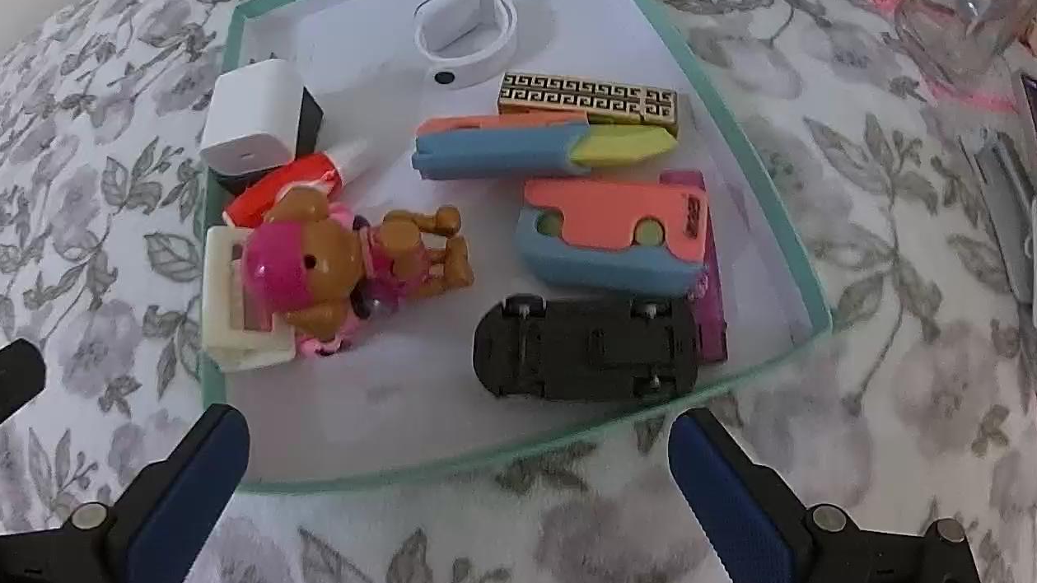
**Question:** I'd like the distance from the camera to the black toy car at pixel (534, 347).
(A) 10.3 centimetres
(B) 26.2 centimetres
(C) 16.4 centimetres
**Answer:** (C)

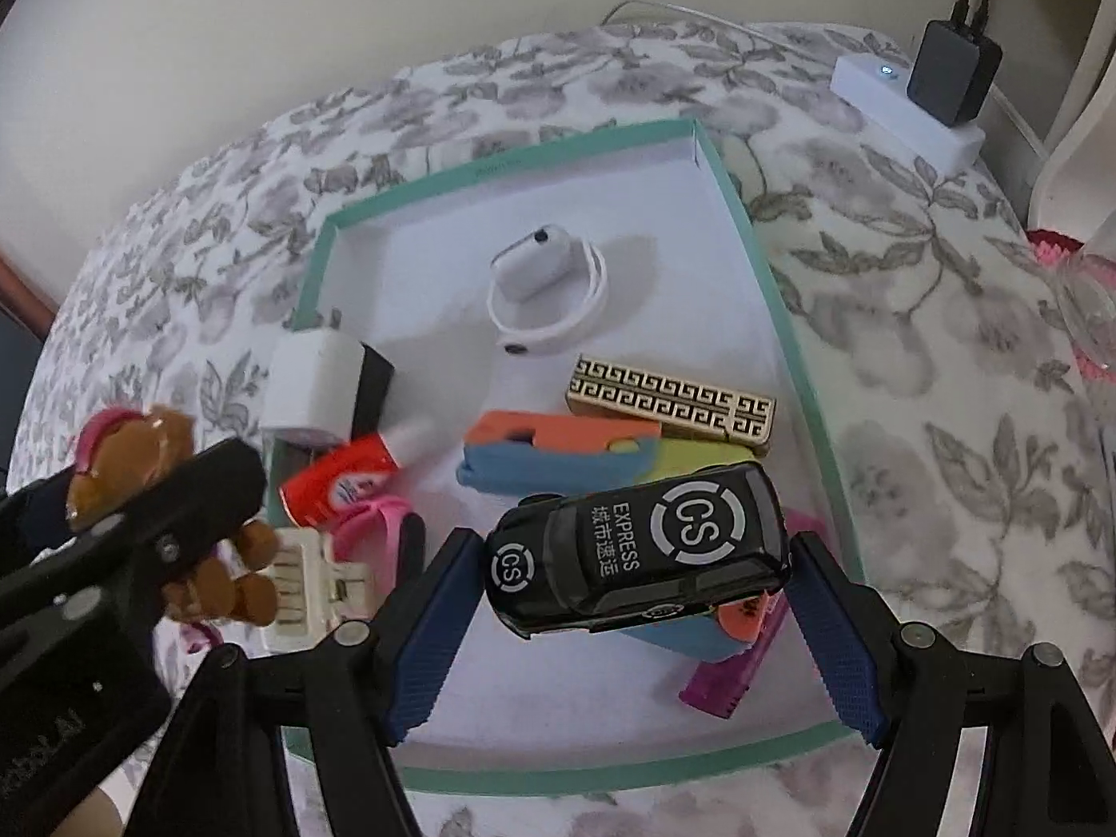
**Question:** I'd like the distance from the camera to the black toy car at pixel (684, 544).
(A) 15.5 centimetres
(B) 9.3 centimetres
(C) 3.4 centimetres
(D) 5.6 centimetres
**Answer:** (B)

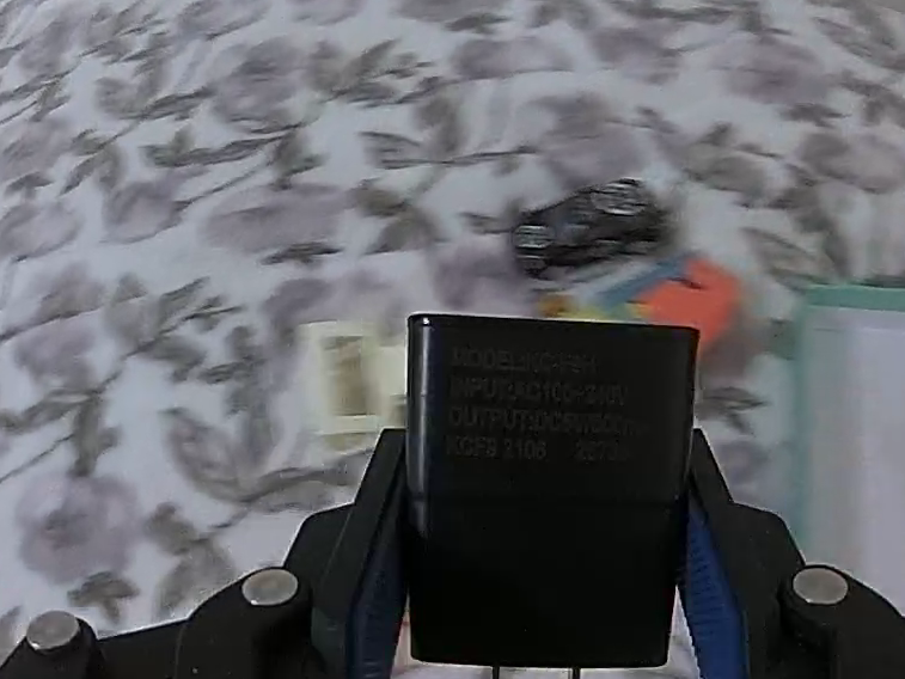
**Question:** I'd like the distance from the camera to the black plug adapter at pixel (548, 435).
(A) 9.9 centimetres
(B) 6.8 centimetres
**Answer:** (A)

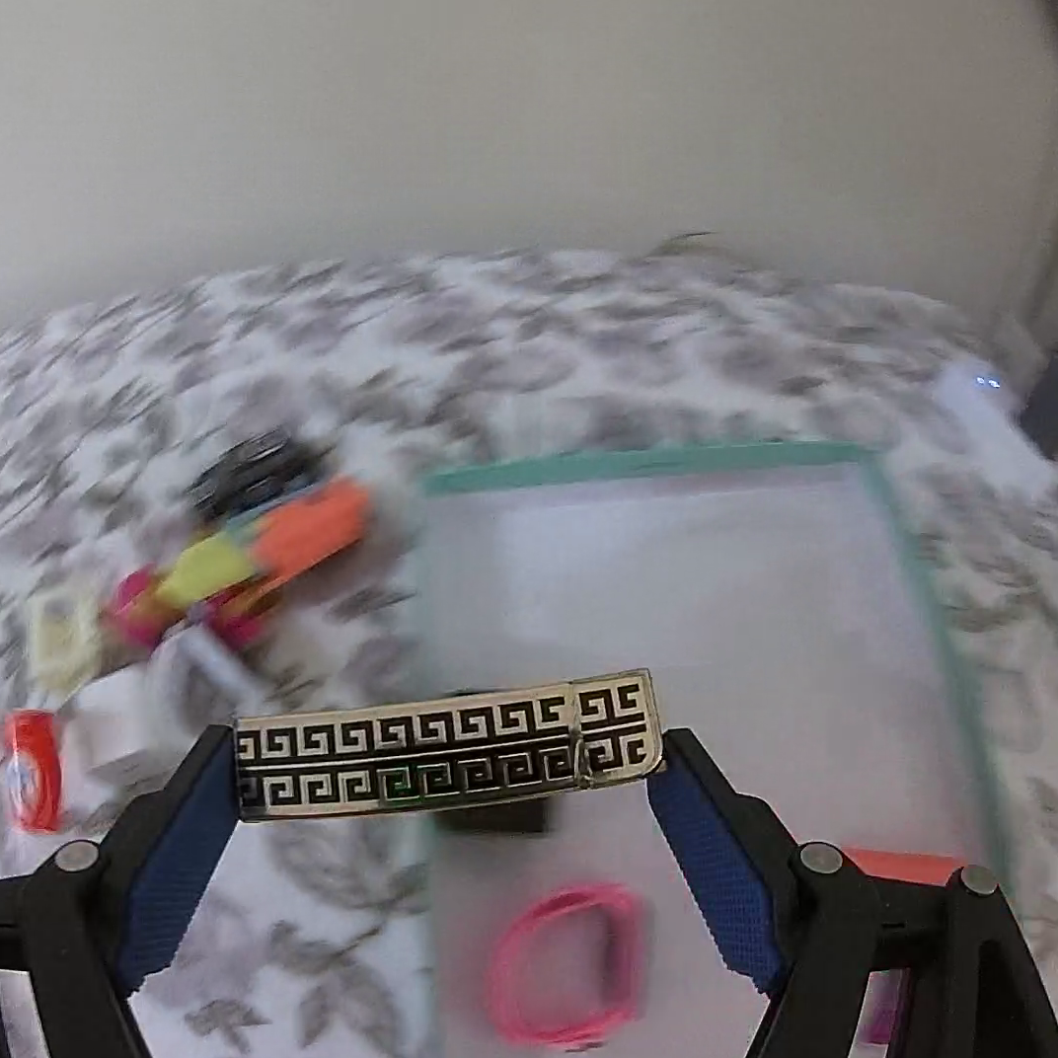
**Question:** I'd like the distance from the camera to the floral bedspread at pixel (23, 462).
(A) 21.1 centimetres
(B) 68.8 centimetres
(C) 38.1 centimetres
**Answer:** (C)

